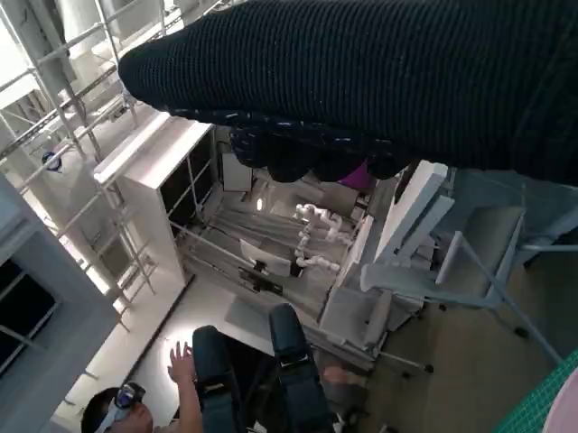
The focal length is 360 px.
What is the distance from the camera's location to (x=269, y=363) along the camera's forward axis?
12.129 ft

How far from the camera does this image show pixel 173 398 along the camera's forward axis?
3839 mm

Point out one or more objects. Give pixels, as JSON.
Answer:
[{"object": "glove", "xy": [379, 81]}]
